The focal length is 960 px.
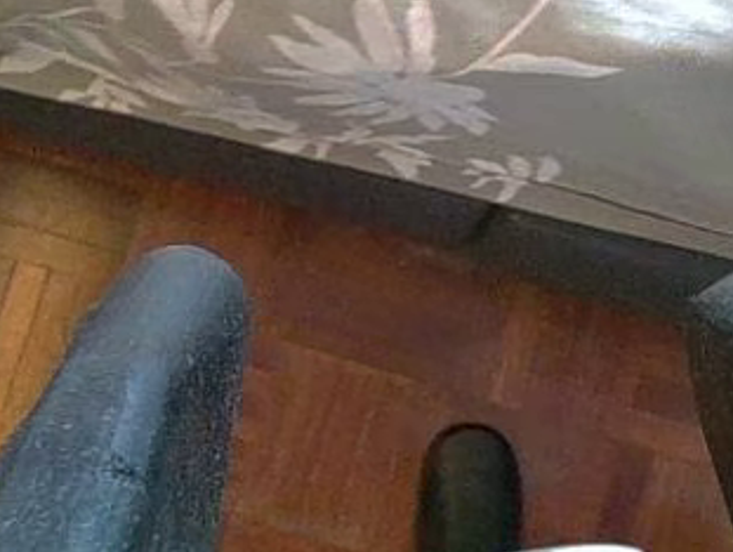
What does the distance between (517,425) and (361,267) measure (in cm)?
16.4

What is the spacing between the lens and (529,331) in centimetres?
70.5

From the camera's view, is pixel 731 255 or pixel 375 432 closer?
pixel 731 255

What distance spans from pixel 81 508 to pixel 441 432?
654mm

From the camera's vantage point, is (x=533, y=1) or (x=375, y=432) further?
(x=375, y=432)

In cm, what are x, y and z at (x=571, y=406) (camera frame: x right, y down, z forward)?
(15.1, 9.6, 70.1)

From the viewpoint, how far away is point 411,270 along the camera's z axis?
0.709 m

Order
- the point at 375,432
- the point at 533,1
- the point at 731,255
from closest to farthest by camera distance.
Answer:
the point at 533,1
the point at 731,255
the point at 375,432

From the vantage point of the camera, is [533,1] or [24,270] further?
[24,270]

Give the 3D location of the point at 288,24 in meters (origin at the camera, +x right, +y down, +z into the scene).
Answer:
(-0.027, -0.086, 0.324)

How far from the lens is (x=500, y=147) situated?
0.391m

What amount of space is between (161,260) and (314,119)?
1.011 ft

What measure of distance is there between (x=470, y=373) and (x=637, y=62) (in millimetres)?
434

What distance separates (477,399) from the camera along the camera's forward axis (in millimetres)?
705

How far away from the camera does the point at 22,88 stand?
487mm

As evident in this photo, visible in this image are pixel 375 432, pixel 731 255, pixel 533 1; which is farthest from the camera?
pixel 375 432

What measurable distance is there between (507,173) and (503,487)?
0.316 m

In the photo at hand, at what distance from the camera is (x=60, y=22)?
1.219 ft

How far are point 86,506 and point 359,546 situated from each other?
26.08 inches

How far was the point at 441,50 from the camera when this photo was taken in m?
0.315

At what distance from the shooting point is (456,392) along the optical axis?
705mm

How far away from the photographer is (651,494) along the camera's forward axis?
69.5cm

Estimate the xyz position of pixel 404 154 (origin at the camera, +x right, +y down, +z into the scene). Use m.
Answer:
(0.017, -0.055, 0.431)
